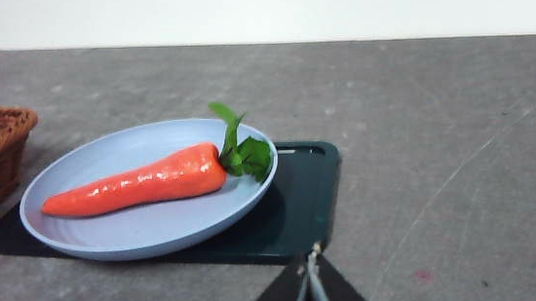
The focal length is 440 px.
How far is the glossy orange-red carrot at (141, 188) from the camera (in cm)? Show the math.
Physical span ≈ 12.5 cm
Opposite edges: (60, 216), (219, 163)
Apparent span = √((219 − 60)² + (216 − 163)²) = 168 px
Distance = focal length × physical span / apparent span = 440 × 12.5 / 168 = 32.7 cm
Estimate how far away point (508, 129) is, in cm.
43.3
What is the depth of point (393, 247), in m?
0.307
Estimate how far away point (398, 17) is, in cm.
68.9
